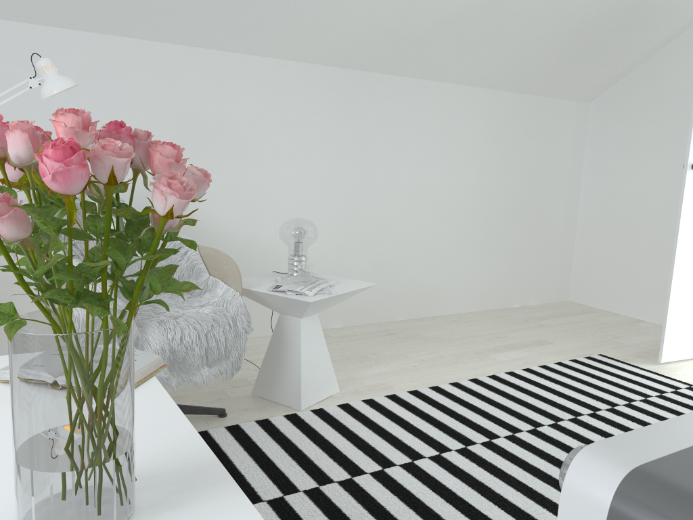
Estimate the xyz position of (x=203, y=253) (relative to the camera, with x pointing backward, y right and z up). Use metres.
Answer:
(-2.53, -0.60, 0.03)

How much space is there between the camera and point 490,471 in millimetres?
2127

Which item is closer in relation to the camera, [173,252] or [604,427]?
[173,252]

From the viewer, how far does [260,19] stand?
308 centimetres

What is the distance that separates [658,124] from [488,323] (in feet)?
6.25

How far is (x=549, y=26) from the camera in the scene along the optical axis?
3.72 metres

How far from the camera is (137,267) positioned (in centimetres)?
255

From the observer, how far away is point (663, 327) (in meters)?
3.41

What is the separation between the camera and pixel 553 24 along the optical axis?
3707mm

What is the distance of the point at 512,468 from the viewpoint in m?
2.16

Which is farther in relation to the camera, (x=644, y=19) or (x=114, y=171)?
(x=644, y=19)

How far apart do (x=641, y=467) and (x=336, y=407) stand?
2263 millimetres

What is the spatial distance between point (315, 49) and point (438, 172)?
1246mm

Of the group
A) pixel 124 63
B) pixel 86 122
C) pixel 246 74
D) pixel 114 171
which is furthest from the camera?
pixel 246 74

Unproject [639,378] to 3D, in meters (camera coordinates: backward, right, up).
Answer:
(-3.18, 1.55, -0.63)

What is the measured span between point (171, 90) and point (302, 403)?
5.77 ft

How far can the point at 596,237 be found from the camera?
4.81 meters

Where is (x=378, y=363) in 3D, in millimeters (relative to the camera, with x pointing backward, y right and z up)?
(-3230, 173, -559)

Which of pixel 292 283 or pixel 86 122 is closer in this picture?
pixel 86 122

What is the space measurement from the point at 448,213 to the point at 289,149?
130cm

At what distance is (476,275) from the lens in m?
4.47

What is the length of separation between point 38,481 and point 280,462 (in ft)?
4.58

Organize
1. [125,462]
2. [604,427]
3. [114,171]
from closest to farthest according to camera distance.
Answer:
[114,171] < [125,462] < [604,427]
